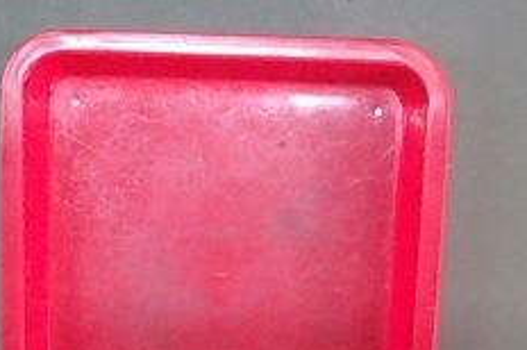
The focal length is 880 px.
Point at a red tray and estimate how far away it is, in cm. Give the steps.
Location: (226, 198)
Opposite edges: (3, 298), (435, 310)
Apparent size = √((435 - 3)² + (310 - 298)²) = 432 px
True size ≈ 26.3 cm
Distance = focal length × true size / apparent size = 880 × 26.3 / 432 = 53.6 cm
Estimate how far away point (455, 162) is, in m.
0.545
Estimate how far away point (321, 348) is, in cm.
56.4
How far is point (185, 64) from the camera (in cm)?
52.8
